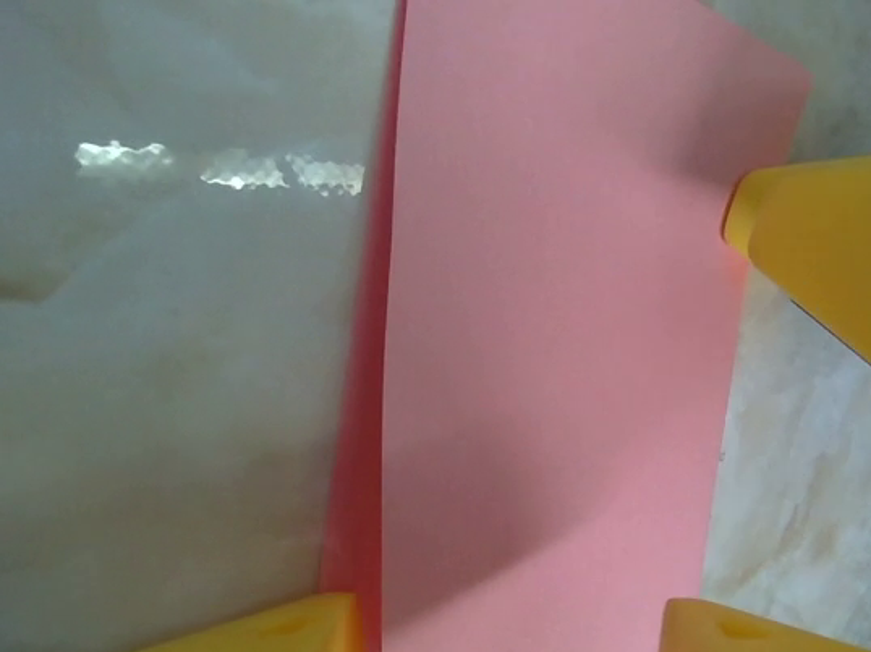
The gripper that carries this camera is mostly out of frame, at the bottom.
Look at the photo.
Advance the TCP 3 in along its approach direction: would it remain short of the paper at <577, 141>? no
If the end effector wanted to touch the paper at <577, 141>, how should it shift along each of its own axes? right 0.4 in / up 2.5 in / forward 1.4 in
